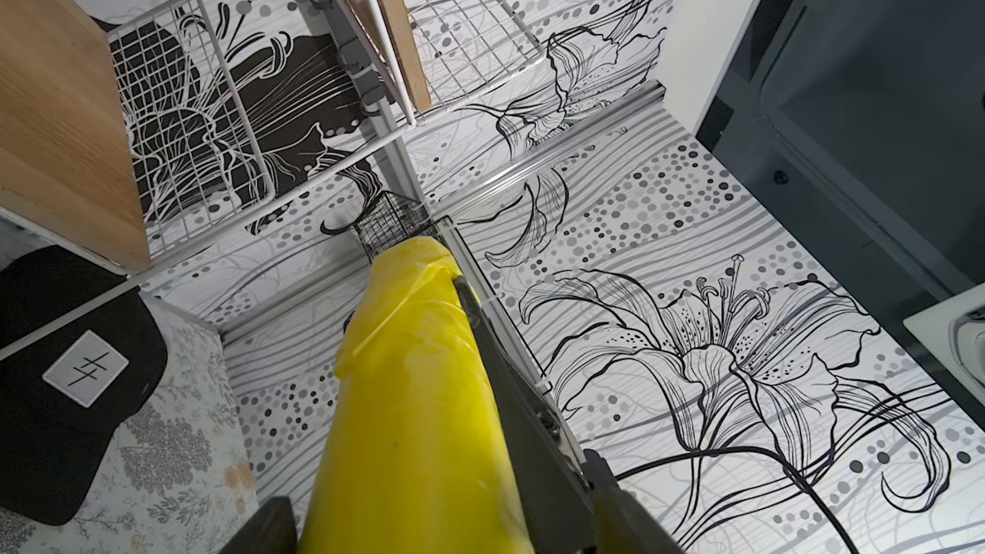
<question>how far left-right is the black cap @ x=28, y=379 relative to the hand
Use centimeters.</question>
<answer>The lateral offset of the black cap @ x=28, y=379 from the gripper fingertips is 34.2 centimeters to the left.</answer>
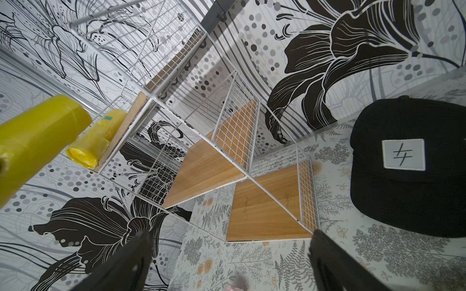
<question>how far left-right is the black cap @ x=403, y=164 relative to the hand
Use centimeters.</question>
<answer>The lateral offset of the black cap @ x=403, y=164 from the gripper fingertips is 28.9 centimeters to the right.</answer>
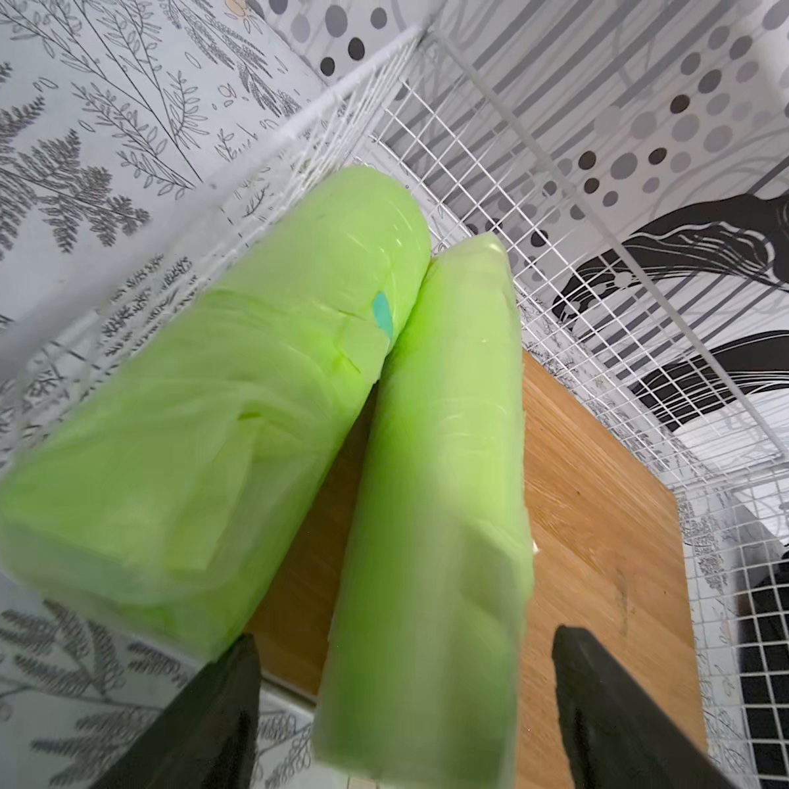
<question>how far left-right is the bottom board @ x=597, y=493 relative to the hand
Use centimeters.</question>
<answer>The lateral offset of the bottom board @ x=597, y=493 from the gripper fingertips is 10.8 centimeters to the right.</answer>
